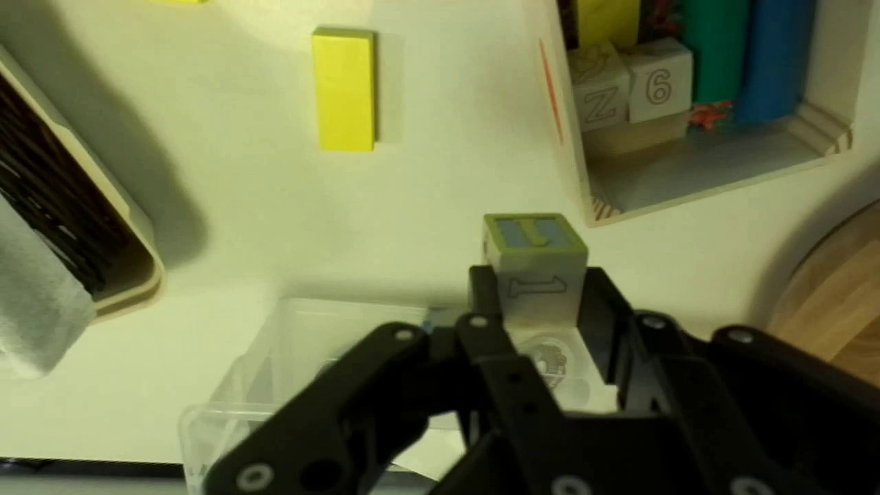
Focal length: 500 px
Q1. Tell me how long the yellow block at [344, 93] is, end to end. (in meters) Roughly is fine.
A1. About 0.06 meters, I think.

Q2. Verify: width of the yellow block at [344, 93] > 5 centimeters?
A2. No.

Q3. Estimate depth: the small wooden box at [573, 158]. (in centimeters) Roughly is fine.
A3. 23 centimeters or so.

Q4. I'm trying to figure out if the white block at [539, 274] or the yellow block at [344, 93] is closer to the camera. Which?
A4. The white block is closest.

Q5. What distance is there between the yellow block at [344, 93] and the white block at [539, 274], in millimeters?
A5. It's about 156 millimeters.

